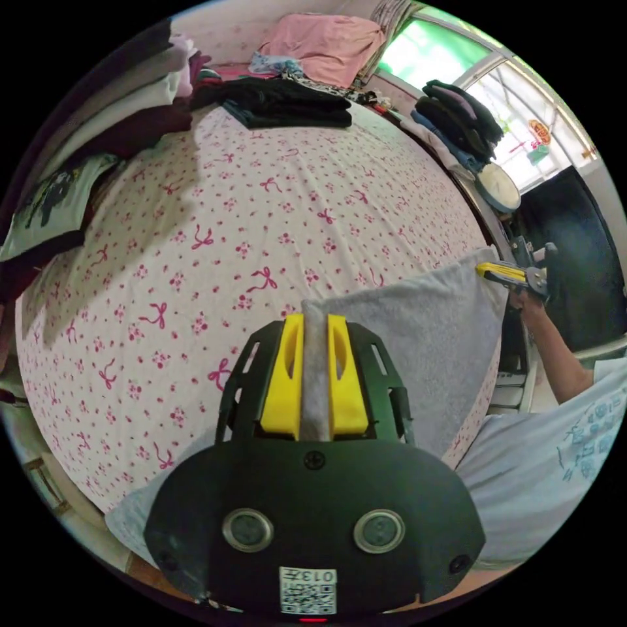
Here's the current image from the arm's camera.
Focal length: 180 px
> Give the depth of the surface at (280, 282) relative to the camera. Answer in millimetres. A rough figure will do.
Measured from the camera, the surface at (280, 282) is 251 mm away.
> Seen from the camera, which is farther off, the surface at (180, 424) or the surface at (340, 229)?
Given the surface at (180, 424) and the surface at (340, 229), the farther one from the lens is the surface at (340, 229).
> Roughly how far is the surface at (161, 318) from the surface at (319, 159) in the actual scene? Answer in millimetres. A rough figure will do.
The real-world distance between the surface at (161, 318) and the surface at (319, 159) is approximately 442 mm.
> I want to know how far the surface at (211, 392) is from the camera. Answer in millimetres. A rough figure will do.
In camera coordinates, the surface at (211, 392) has a depth of 196 mm.
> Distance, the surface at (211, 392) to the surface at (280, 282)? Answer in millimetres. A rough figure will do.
In the real scene, the surface at (211, 392) and the surface at (280, 282) are separated by 173 mm, point to point.
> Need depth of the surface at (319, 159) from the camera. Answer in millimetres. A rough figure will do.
From the viewpoint of this photo, the surface at (319, 159) is 331 mm away.
